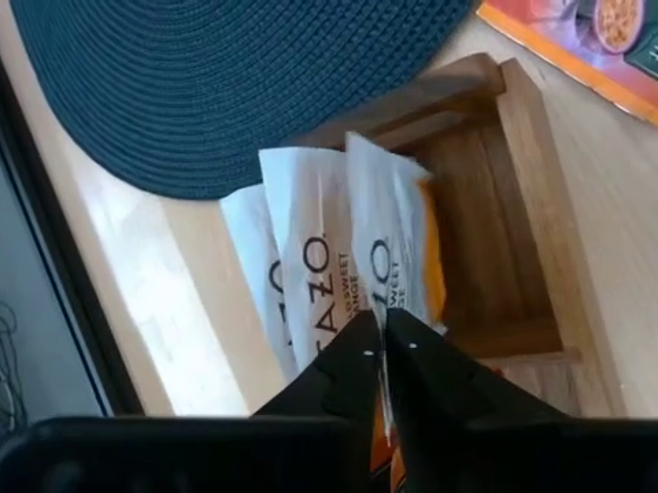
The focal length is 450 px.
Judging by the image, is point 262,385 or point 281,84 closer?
point 281,84

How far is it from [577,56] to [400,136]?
6.5 cm

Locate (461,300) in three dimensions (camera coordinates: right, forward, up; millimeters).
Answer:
(53, 174, -22)

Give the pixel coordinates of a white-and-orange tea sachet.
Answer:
(384, 225)

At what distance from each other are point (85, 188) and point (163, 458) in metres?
0.32

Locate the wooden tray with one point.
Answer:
(525, 206)

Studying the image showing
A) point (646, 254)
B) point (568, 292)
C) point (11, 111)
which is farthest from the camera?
point (11, 111)

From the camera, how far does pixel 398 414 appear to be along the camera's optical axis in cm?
9.1

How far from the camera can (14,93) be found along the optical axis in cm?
33.8

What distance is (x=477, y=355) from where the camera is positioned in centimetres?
14.0

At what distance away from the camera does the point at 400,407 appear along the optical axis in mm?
89

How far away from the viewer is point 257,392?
25.0 centimetres

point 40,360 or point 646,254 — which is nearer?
point 646,254

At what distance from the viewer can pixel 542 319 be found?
15.6 cm

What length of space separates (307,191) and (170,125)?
0.17m

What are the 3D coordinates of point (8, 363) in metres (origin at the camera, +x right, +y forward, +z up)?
(-1.740, 2.444, -0.638)

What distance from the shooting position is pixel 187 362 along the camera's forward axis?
0.28 metres

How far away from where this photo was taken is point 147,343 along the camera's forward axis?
29.9cm

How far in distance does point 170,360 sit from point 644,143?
0.901 feet
